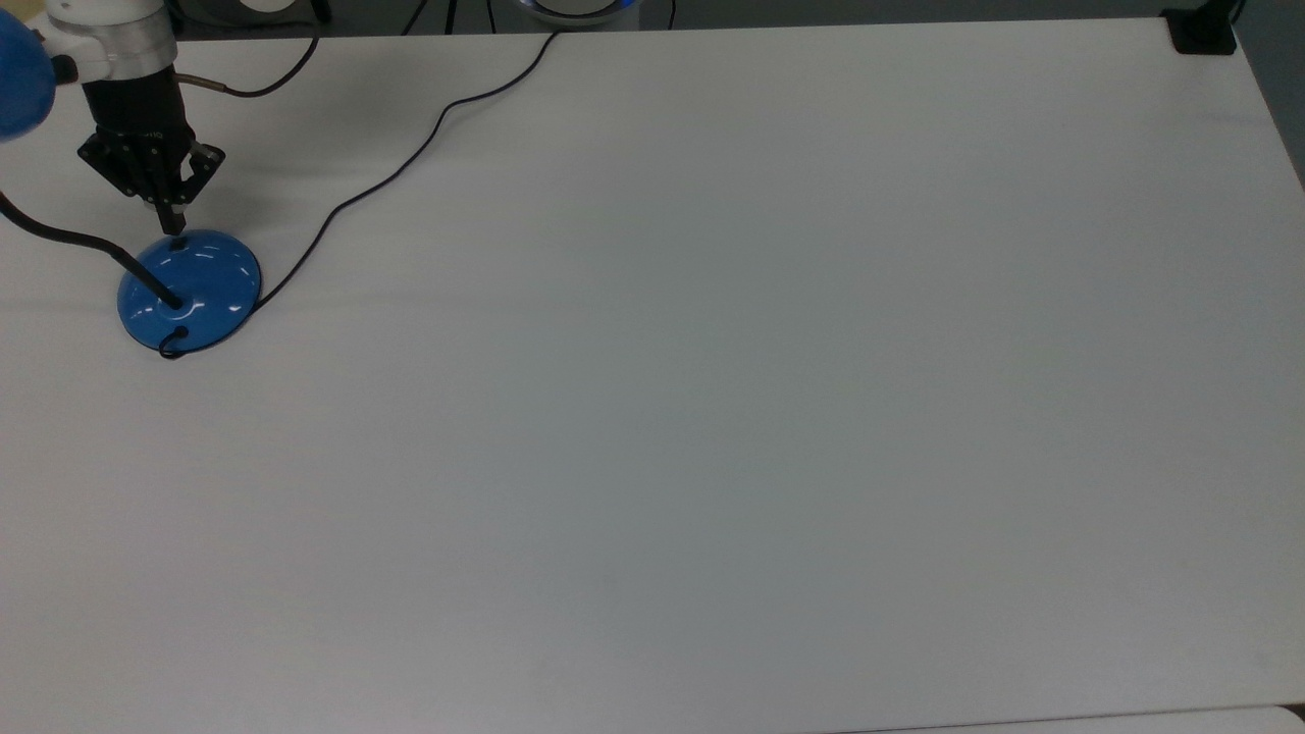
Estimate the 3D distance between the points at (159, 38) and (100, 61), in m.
0.05
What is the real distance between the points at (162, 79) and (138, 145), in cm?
7.9
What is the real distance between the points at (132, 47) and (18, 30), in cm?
8.7
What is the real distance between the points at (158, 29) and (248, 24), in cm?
9.0
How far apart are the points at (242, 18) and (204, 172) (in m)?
0.19
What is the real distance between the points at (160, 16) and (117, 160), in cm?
17.4
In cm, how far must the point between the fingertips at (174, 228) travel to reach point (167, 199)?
4.8
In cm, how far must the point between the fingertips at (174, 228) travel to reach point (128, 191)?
5.7
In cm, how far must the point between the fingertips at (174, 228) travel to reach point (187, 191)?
6.7
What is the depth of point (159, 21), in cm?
74.1
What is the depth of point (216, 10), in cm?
70.0
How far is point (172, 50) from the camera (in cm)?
76.7
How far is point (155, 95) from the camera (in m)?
0.77
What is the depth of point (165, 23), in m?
0.75
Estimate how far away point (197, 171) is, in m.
0.84
